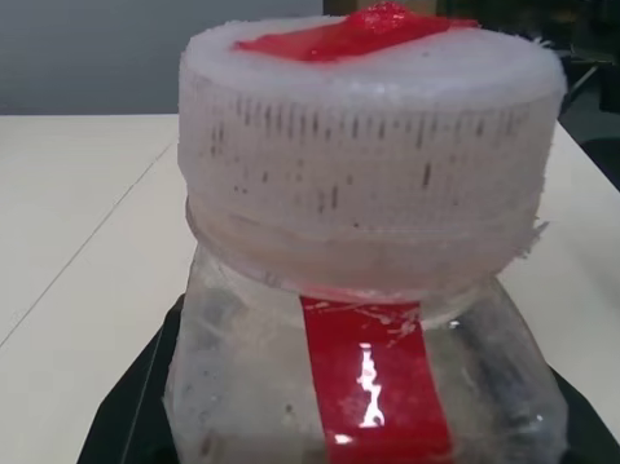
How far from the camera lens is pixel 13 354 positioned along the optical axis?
275mm

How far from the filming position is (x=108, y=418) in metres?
0.063

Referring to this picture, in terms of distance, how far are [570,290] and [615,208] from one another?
0.426ft

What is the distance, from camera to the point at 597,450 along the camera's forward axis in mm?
64

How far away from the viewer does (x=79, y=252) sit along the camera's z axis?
0.365 metres

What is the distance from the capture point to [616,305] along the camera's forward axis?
306mm

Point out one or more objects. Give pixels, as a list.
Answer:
- white cap (365, 157)

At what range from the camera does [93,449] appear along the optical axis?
5.9 cm

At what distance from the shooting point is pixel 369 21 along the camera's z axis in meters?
0.069

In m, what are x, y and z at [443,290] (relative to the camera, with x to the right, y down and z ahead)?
(0.016, 0.007, 0.063)

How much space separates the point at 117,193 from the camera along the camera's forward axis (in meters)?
0.447

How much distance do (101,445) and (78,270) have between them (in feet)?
1.036

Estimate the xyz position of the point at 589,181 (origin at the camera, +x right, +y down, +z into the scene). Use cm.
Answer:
(25.1, -4.5, 47.2)
